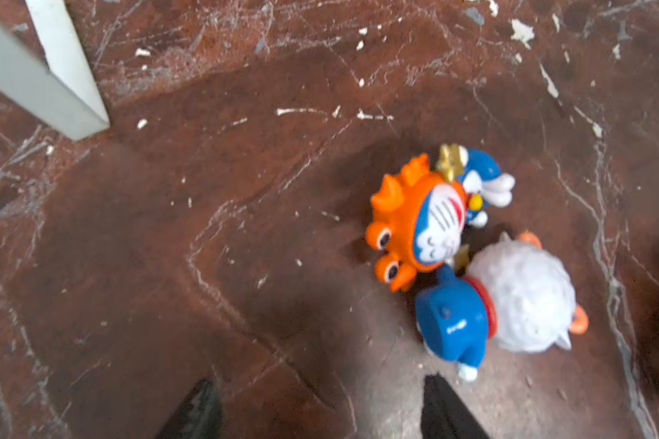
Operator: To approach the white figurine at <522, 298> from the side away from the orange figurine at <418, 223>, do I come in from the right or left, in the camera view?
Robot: right
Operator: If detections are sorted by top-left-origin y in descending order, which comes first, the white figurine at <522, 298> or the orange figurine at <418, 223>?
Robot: the white figurine
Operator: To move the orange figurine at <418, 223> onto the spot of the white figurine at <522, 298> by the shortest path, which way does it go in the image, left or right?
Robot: right
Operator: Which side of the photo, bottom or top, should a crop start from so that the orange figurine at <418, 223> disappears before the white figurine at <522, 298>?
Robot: top
